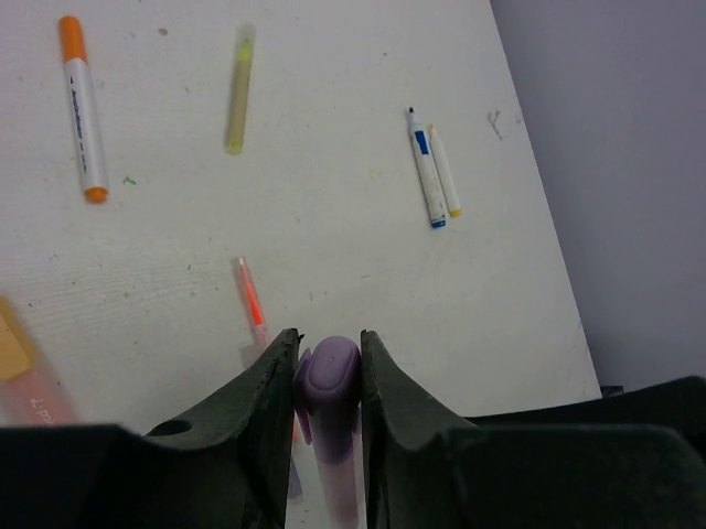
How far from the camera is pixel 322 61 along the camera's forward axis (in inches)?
16.51

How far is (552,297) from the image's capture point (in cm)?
61.1

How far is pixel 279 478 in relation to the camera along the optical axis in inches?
3.75

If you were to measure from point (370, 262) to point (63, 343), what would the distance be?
246 mm

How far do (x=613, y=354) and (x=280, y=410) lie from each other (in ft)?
2.347

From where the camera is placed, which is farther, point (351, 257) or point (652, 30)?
point (652, 30)

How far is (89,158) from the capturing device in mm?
265

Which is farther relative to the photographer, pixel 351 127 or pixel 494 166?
pixel 494 166

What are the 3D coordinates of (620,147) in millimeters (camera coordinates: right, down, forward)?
(380, -176, 620)

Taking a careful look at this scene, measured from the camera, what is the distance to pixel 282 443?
0.329 ft

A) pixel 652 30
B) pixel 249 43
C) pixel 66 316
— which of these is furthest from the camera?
pixel 652 30

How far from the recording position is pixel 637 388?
654mm

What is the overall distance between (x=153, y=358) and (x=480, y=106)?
0.518 m

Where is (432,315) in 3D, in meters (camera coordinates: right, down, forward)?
(0.076, 0.050, 0.447)

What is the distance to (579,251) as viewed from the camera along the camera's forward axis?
0.684 meters

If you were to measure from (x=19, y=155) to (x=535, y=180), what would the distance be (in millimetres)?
617

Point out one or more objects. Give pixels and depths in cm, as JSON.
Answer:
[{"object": "yellow-green pen", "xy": [238, 90], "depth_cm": 34.8}, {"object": "blue pen", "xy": [424, 168], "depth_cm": 47.1}]

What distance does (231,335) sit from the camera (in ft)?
1.013
